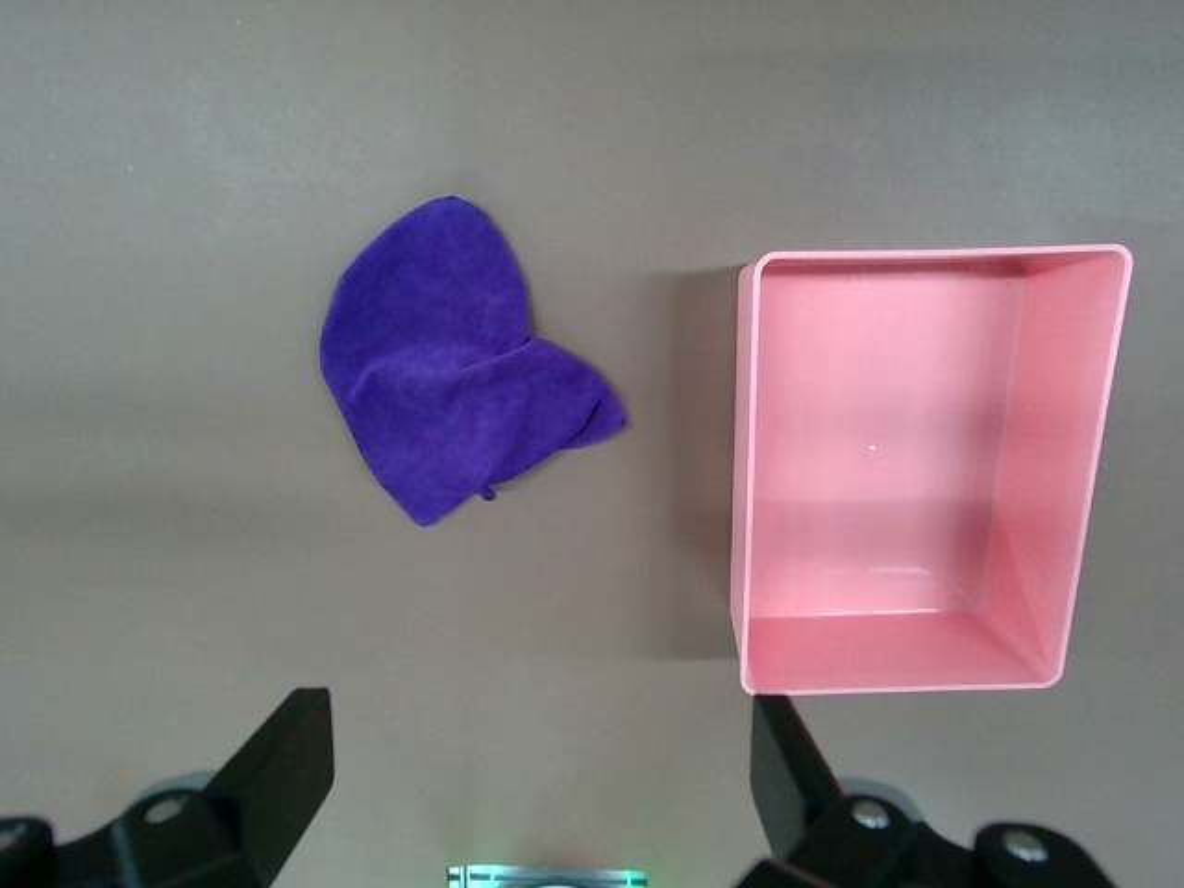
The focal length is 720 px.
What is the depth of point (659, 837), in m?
0.692
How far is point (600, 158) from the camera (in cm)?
52.9
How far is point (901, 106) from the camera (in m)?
0.519
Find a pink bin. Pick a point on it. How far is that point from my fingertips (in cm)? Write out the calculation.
Where the fingertips would meet: pixel (549, 707), depth ≈ 16.4 cm
Pink bin: pixel (922, 389), depth ≈ 57.2 cm
Forward = object depth - fingertip depth = 57.2 - 16.4 = 40.8 cm
Right of the fingertips ≈ 27.2 cm
Down from the fingertips ≈ -10.6 cm
Straight-line distance = √(forward² + right² + down²) = √(40.8² + 27.2² + (-10.6)²) = 50.2 cm
